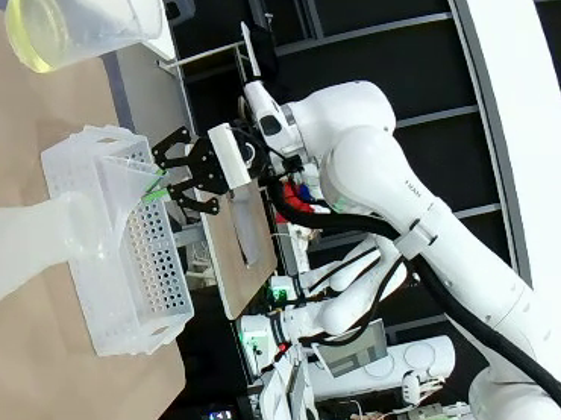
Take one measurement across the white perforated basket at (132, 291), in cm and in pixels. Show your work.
True span ≈ 29.0 cm
Opposite edges: (88, 127), (149, 352)
Span in pixels = √((149 - 88)² + (352 - 127)²) = 233 px
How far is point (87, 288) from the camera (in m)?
0.646
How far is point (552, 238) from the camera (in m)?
4.212
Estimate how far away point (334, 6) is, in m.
4.524
